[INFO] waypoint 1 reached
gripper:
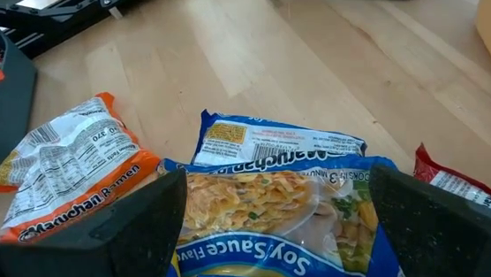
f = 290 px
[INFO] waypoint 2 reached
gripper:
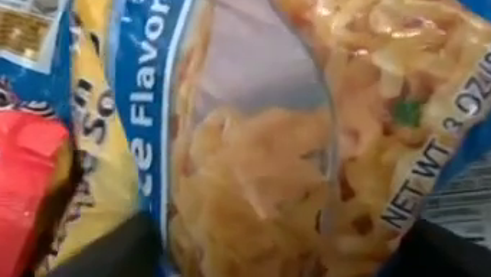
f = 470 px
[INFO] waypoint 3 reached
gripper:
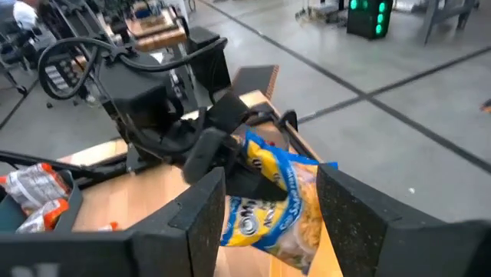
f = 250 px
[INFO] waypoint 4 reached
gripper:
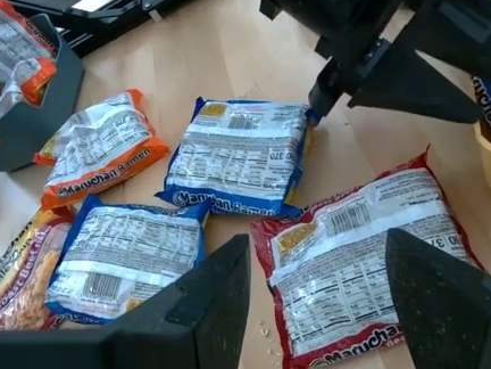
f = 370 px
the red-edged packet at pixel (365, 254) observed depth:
22.3 cm
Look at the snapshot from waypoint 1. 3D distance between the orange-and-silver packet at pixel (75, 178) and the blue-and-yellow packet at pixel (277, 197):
18.2 cm
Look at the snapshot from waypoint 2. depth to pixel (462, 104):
6.9 cm
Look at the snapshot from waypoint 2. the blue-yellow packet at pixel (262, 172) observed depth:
7.4 cm
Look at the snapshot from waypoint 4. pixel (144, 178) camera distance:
40.2 cm
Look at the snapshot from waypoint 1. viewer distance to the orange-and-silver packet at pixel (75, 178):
23.9 cm
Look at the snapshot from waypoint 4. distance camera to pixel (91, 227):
34.0 cm
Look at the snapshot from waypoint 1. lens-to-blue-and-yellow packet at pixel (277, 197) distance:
14.9 cm
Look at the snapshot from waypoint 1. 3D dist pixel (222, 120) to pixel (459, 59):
20.7 cm
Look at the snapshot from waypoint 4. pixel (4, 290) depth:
36.1 cm
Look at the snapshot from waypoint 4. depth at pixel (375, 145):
30.1 cm
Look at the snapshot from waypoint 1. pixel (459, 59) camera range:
23.8 cm
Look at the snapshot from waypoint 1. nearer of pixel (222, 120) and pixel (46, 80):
pixel (222, 120)
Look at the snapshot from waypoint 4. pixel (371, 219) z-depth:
23.4 cm
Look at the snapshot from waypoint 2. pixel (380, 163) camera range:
7.1 cm
